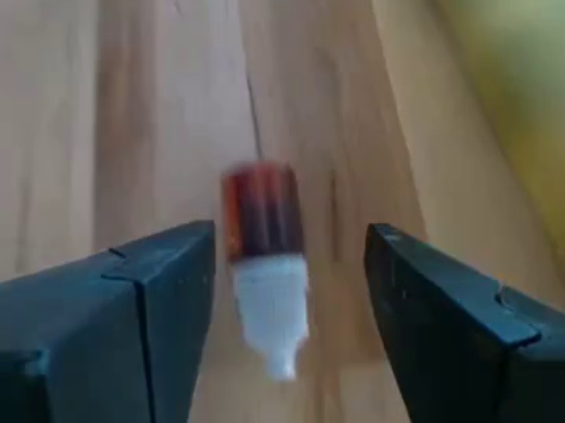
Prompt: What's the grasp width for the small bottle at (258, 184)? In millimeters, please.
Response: 16

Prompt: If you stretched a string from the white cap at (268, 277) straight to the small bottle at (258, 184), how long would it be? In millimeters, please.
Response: 22

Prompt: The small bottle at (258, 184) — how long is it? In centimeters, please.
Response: 4.8

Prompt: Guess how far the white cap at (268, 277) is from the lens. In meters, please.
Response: 0.112

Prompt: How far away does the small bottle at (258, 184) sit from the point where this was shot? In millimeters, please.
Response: 121

